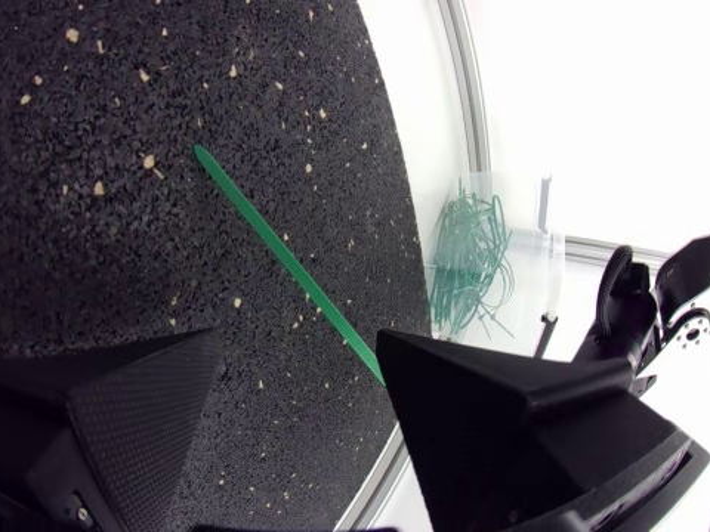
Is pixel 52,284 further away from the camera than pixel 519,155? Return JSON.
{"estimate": false}

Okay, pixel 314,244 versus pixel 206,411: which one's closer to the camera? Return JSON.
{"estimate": "pixel 206,411"}

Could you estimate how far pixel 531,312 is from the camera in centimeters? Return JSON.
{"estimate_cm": 36}

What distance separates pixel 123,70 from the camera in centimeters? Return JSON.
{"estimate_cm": 8}

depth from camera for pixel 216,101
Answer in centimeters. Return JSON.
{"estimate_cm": 12}

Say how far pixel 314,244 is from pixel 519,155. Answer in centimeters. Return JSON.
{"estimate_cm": 60}

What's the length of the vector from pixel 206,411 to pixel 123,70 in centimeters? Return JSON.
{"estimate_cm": 15}

